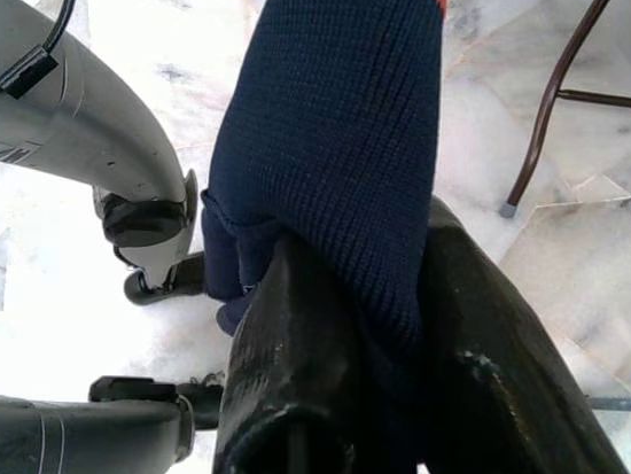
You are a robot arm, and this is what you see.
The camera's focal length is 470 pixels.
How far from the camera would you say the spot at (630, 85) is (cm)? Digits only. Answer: 94.5
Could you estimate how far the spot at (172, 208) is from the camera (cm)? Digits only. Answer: 45.9
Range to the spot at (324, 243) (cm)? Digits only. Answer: 6.2
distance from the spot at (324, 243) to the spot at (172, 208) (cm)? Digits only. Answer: 42.3
